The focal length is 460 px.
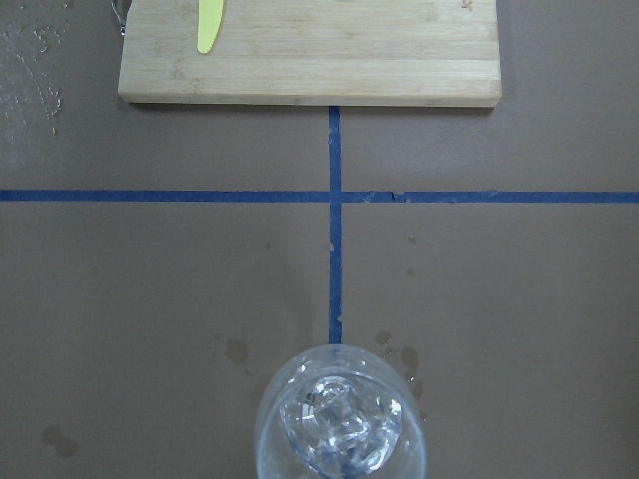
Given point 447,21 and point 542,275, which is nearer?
point 542,275

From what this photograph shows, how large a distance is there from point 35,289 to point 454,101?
38.7cm

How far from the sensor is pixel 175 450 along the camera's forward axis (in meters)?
0.355

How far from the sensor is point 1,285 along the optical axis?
38.2 centimetres

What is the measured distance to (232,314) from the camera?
0.375m

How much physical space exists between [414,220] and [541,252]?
108mm

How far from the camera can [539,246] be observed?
0.384 meters

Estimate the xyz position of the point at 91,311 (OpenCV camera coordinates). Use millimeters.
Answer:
(-187, 60, 377)

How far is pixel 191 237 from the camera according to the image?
388mm

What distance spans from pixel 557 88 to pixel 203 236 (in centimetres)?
33.8

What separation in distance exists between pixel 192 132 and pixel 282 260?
0.141 metres

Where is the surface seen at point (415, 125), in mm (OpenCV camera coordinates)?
(84, -99, 407)

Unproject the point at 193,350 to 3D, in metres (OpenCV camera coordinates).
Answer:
(-0.102, 0.090, 0.370)

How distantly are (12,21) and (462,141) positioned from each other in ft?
1.416

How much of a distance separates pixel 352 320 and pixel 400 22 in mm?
264

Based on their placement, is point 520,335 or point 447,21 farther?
point 447,21

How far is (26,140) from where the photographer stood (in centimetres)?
40.7

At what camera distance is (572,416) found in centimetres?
35.8

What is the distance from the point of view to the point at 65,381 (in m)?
0.366

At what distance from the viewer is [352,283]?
37.9 centimetres
